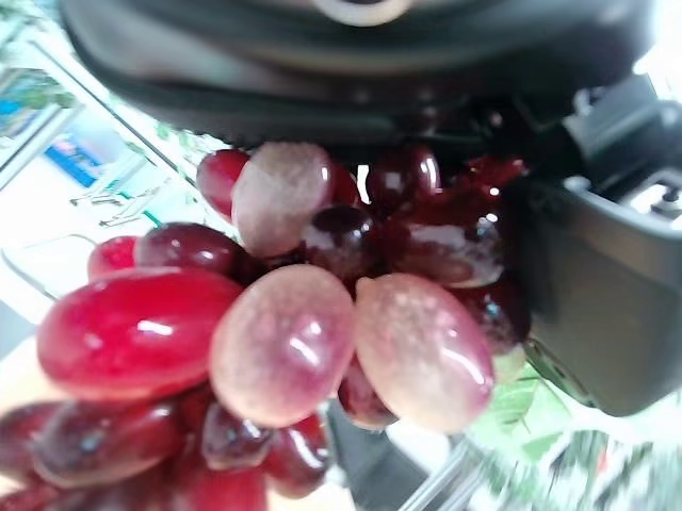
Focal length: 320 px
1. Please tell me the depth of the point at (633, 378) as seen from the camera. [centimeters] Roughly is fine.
7 centimetres
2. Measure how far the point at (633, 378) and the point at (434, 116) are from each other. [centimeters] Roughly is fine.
7 centimetres
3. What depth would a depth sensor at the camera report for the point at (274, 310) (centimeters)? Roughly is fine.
6 centimetres
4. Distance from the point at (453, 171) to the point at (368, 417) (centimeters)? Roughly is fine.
6 centimetres
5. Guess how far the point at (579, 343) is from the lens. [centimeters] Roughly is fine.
8 centimetres
